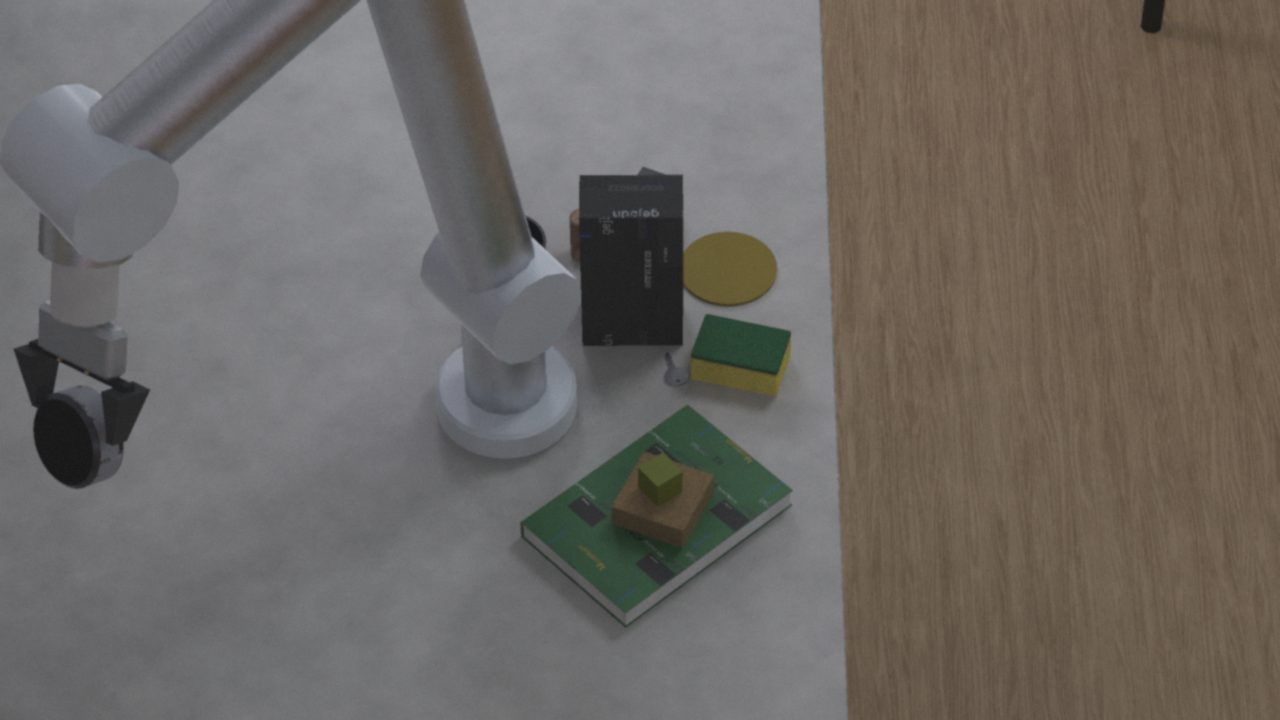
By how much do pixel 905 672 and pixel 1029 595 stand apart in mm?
185

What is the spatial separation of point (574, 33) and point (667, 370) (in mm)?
493

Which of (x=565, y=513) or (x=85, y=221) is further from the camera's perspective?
(x=565, y=513)

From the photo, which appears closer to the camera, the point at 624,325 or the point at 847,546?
the point at 624,325

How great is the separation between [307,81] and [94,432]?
0.839 m

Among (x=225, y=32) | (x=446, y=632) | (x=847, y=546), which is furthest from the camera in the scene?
(x=847, y=546)

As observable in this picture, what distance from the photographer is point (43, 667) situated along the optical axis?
3282mm

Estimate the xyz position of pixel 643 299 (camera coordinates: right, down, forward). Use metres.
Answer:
(0.003, -0.059, 3.486)

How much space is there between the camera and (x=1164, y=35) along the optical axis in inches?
187.54

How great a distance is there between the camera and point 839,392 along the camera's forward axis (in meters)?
4.352

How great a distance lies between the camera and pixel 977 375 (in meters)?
4.369

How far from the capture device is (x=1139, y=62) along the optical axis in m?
4.730

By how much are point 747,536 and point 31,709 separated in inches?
26.90

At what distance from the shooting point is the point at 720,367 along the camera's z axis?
348.1 cm

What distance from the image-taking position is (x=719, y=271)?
359.8cm

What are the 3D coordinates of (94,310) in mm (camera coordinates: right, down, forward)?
(-458, -42, 3002)

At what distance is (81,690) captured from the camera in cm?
326.4
